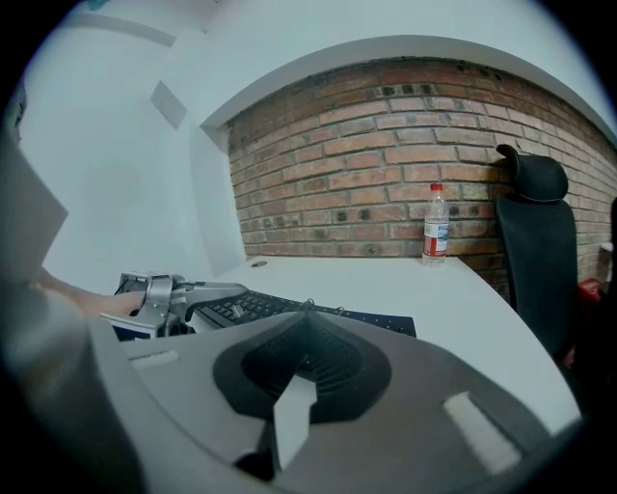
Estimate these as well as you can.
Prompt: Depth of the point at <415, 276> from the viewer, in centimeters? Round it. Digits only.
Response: 34

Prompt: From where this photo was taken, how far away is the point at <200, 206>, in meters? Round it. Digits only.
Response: 0.56

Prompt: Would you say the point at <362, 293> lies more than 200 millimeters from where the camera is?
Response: Yes.

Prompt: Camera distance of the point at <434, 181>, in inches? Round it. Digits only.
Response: 14

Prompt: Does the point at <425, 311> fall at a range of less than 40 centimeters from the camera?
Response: Yes.

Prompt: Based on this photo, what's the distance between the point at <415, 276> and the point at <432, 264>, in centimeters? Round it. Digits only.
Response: 8

